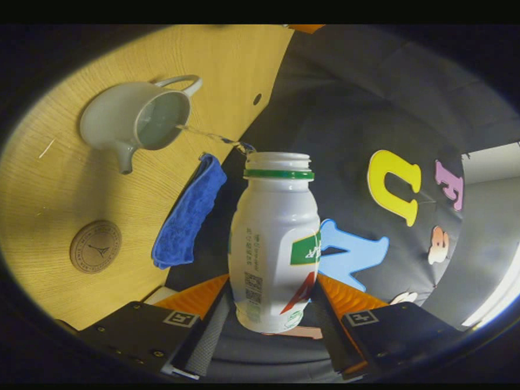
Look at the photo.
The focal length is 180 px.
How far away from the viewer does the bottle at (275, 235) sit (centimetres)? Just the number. 9.0
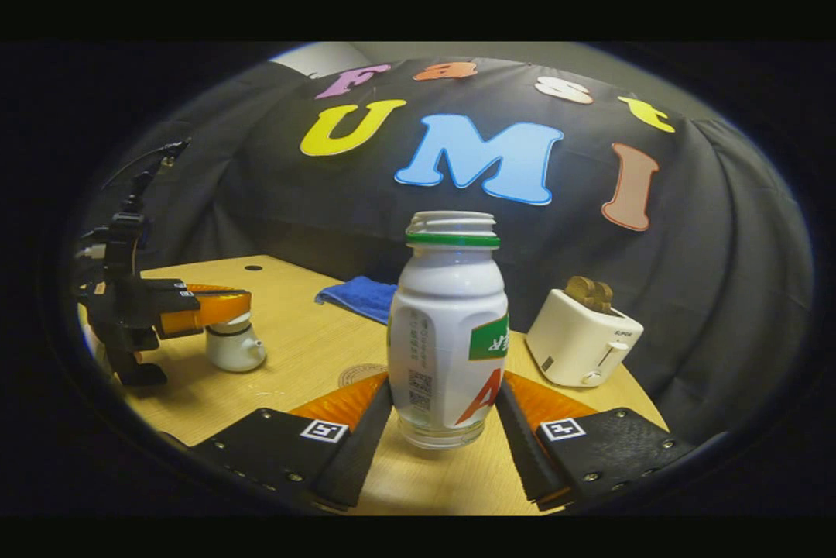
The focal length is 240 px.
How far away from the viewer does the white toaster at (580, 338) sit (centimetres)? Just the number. 28.2
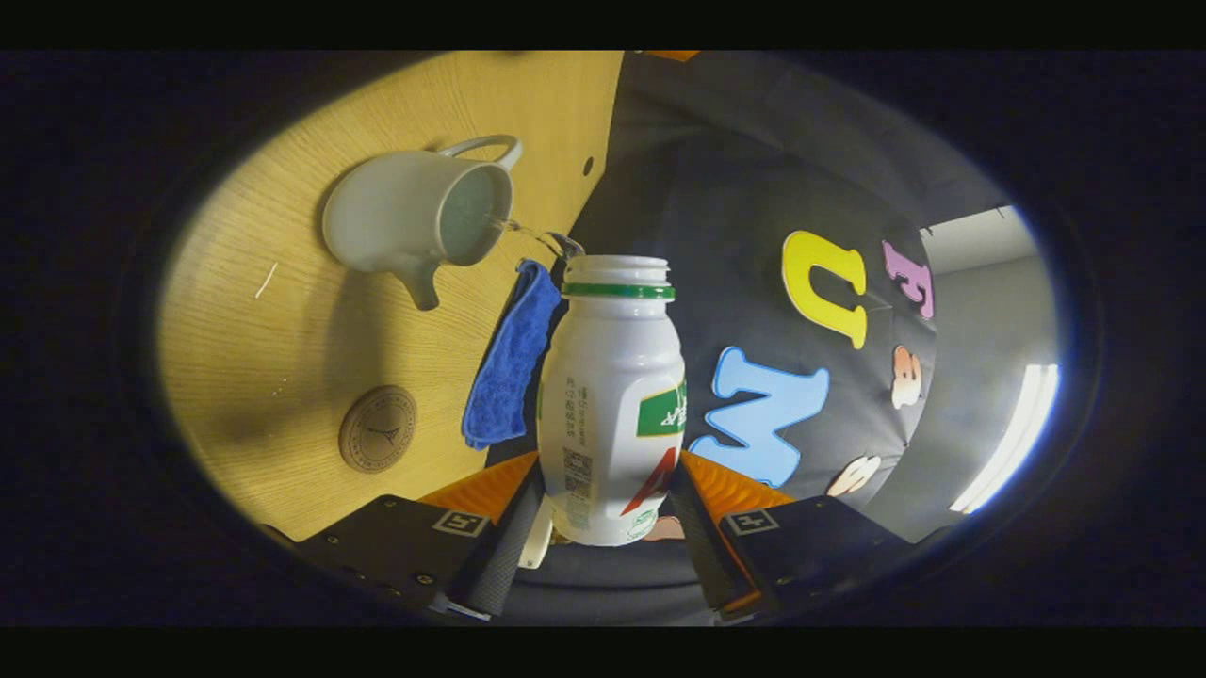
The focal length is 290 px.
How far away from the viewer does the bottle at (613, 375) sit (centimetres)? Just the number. 9.0
